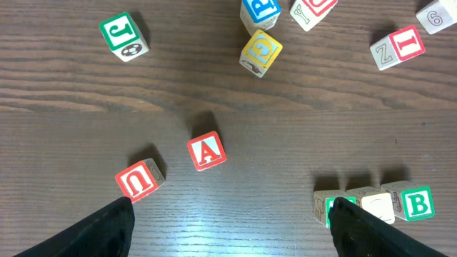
end effector tip to the block @ (119,29) distance:
20.4cm.
the cube @ (262,49) L/R:
Right.
TCP to the cube @ (262,49) along tool axis:
16.2cm.
tool-frame up/down offset to the cube @ (262,49):
4.3cm up.
